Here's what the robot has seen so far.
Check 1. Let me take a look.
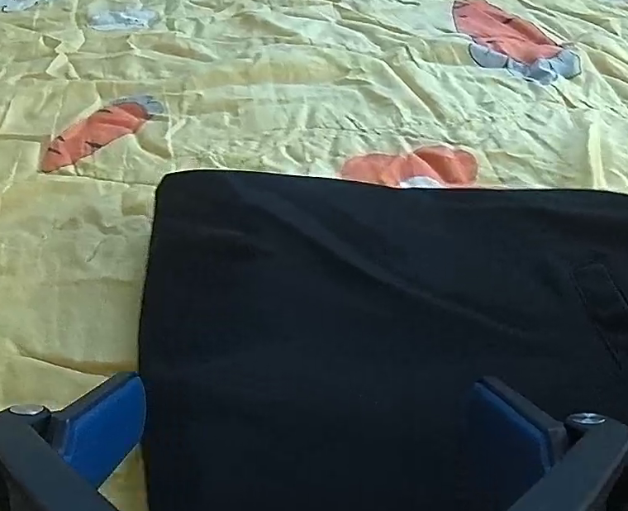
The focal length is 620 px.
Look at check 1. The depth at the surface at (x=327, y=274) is 0.226 m.
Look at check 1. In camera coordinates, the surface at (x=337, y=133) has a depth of 0.364 m.
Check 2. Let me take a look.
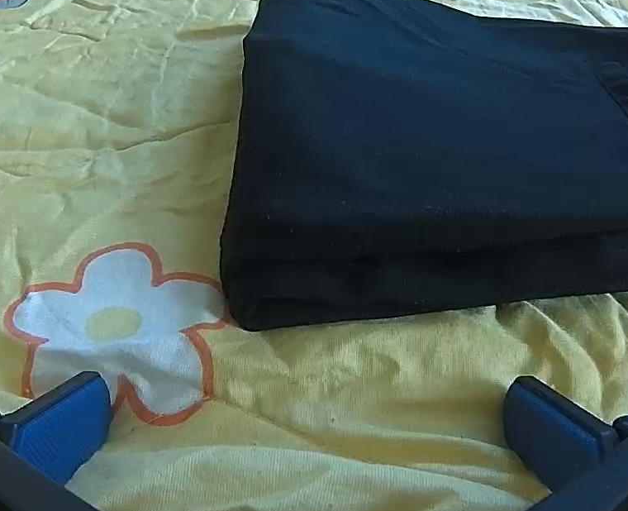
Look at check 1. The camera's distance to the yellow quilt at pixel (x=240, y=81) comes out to 0.415 m.
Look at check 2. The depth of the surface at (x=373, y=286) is 0.161 m.
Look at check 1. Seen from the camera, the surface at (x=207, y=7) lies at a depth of 0.573 m.
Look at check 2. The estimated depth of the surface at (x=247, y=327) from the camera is 0.161 m.
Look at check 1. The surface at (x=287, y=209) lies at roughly 0.256 m from the camera.
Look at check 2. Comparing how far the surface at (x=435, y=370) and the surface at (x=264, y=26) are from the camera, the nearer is the surface at (x=435, y=370).
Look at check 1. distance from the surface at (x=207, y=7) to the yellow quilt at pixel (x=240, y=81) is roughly 0.210 m
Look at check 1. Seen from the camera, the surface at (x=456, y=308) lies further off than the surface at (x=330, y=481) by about 0.057 m.
